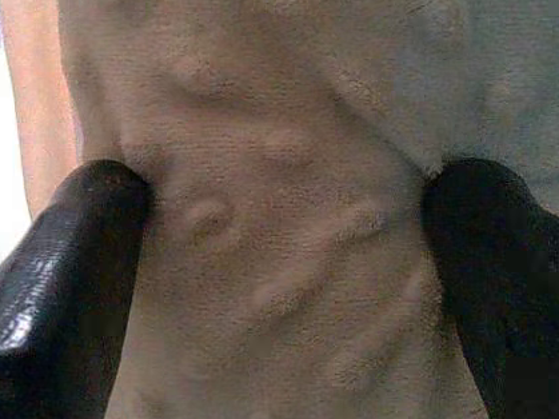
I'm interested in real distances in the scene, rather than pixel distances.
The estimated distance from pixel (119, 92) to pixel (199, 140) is 0.6 inches.
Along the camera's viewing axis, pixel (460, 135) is 3.7 inches out.
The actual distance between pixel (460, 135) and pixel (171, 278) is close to 2.2 inches.
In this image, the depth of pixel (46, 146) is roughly 4.6 inches.
